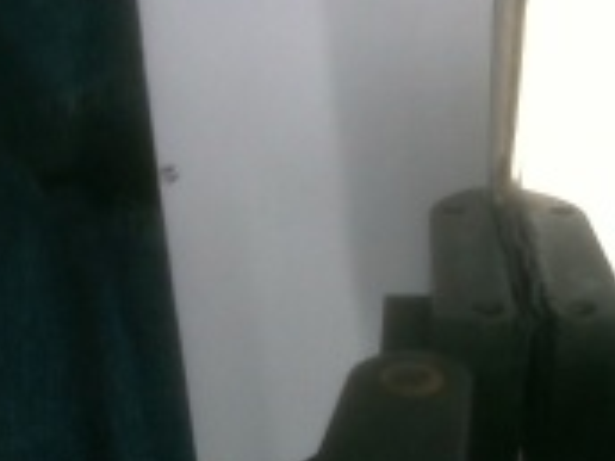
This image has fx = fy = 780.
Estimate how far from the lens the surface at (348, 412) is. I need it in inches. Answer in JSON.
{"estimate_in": 2.7}
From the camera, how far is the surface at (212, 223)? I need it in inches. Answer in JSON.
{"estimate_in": 5.8}
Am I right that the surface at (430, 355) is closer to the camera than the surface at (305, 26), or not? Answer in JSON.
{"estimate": true}
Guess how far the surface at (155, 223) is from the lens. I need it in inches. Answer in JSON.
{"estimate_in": 6.0}
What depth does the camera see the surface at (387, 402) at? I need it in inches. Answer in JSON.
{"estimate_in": 2.7}
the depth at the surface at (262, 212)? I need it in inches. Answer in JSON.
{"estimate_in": 5.8}
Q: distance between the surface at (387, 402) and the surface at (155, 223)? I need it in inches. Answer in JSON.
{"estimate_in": 3.6}
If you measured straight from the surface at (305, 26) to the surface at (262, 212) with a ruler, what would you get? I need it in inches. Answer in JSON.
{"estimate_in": 1.4}
